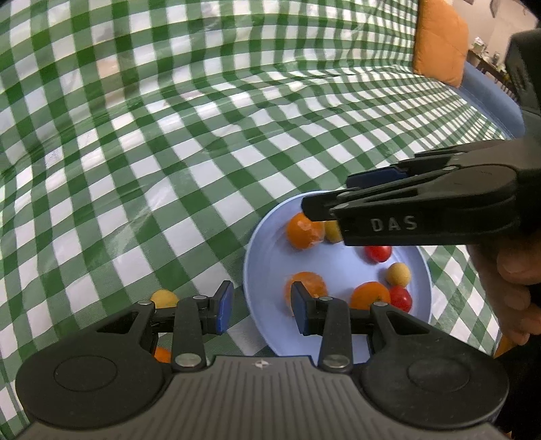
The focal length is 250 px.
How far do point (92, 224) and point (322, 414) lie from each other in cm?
27.2

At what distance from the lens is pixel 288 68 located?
0.466 metres

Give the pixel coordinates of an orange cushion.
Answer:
(440, 41)

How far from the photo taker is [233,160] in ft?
0.984

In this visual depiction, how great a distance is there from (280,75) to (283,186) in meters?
0.303

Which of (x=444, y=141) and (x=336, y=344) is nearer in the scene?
(x=336, y=344)

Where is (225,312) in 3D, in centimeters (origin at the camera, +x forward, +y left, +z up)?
(10.9, 1.8, -4.0)

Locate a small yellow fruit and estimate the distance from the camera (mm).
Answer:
[164, 298], 194 mm

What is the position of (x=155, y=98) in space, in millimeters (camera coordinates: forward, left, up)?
(348, 180, 209)

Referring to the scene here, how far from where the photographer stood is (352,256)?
9.99 inches

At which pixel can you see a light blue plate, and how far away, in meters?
(267, 250), 0.233 meters

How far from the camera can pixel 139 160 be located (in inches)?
11.12

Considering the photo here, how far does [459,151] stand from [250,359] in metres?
0.175

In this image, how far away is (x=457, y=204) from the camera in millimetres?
68

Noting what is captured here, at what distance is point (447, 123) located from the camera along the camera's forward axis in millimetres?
526

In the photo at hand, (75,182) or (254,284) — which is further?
(75,182)

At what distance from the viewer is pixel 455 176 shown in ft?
0.278

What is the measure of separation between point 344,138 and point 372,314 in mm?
332

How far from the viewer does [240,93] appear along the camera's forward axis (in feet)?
1.239

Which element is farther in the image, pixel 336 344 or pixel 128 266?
pixel 128 266
